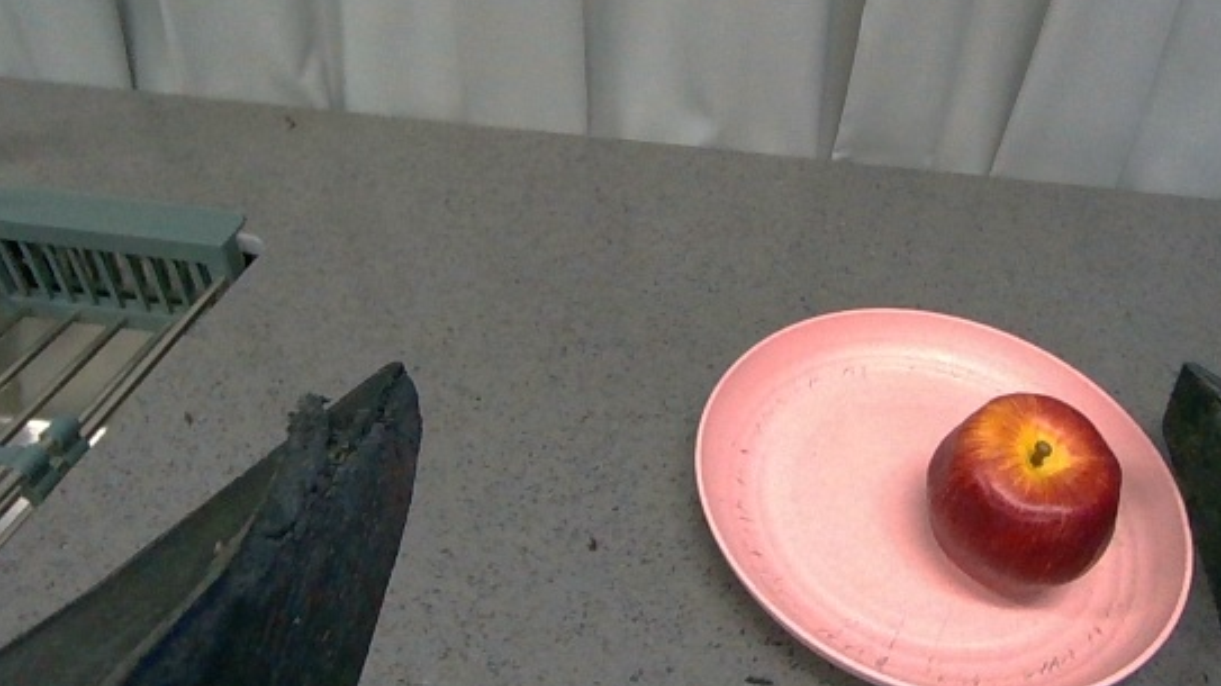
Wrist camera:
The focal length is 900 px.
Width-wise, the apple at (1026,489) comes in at 82 mm.
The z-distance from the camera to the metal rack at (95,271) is 633 mm.
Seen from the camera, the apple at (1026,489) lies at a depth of 362 mm.
